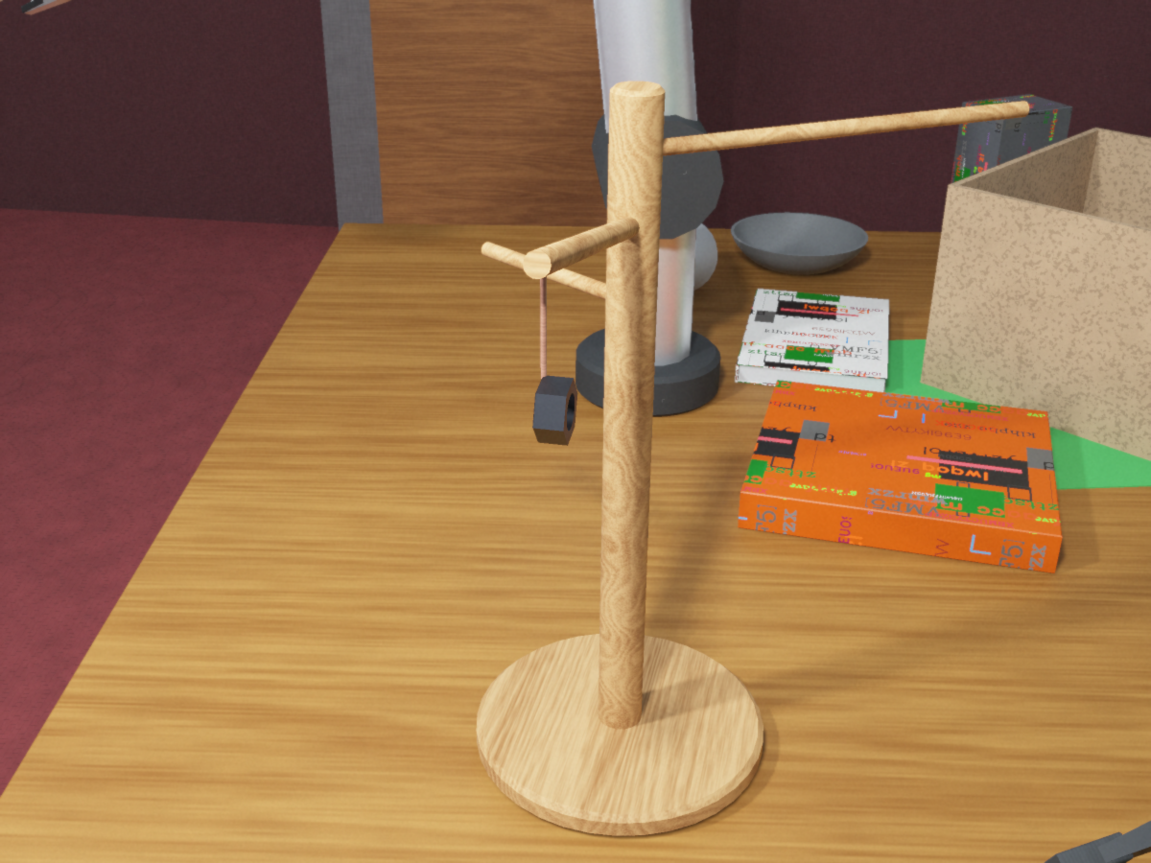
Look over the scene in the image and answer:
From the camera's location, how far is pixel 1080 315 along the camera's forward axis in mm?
967

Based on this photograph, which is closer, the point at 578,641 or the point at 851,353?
the point at 578,641

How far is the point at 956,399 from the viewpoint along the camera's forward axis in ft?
3.470

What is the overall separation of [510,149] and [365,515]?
1.887 m

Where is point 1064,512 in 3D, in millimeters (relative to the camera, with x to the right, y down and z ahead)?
(340, 56, 899)

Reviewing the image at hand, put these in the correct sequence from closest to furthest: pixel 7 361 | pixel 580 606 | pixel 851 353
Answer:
pixel 580 606
pixel 851 353
pixel 7 361

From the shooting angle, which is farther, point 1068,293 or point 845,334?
point 845,334

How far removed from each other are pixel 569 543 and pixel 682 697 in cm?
18.8

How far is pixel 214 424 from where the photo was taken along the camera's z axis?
2550 mm

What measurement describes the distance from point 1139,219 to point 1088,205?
0.049m

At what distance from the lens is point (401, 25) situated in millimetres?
2558

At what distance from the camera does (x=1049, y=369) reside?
99.9 cm

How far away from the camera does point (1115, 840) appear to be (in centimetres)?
47.4

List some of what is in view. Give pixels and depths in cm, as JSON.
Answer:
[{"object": "box", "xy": [905, 476], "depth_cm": 88.3}, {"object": "nut", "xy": [554, 409], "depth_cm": 41.1}]

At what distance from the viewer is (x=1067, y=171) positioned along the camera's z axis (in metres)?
1.147

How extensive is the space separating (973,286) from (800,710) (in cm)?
45.5

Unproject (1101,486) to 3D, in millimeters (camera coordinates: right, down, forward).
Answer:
(379, 40, 930)

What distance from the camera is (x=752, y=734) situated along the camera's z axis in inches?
26.35
